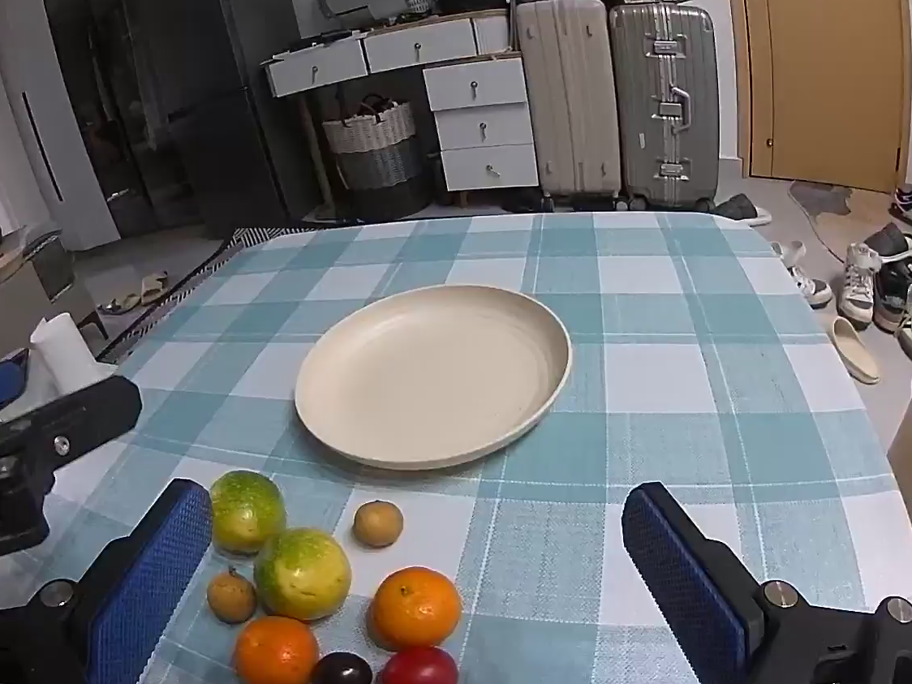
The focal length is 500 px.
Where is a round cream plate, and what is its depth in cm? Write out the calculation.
Location: (432, 376)
Endpoints: (298, 411), (570, 344)
Apparent size = √((570 - 298)² + (411 - 344)²) = 280 px
True size ≈ 19.4 cm
Distance = focal length × true size / apparent size = 500 × 19.4 / 280 = 34.6 cm
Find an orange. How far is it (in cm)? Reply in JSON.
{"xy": [415, 607], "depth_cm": 19.6}
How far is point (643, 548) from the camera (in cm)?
9.2
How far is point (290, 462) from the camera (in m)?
0.329
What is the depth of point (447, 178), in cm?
177.1
